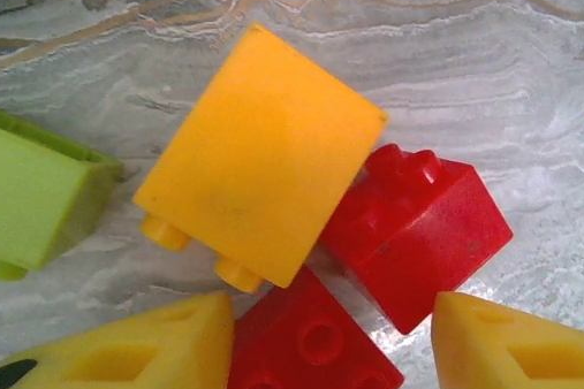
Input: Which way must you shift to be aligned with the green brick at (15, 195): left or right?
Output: Left.
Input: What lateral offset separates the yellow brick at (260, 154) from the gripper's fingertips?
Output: Left: 13 mm.
